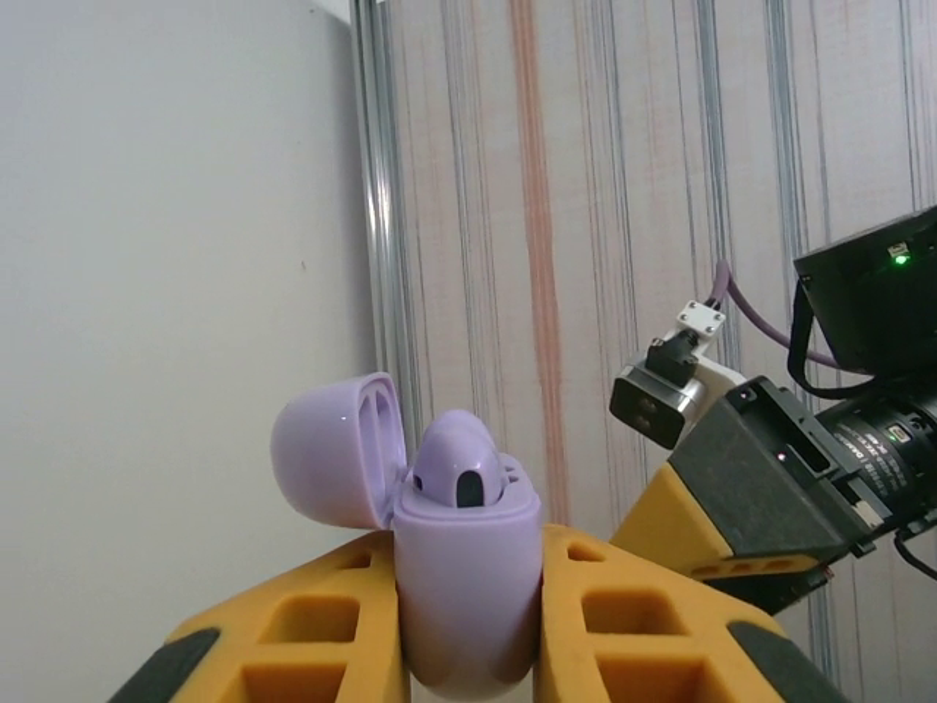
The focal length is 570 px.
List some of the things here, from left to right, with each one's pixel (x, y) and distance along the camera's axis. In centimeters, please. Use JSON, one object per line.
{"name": "purple wireless earbud", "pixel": [466, 520], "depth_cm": 7.0}
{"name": "striped curtain", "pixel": [570, 175], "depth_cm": 74.6}

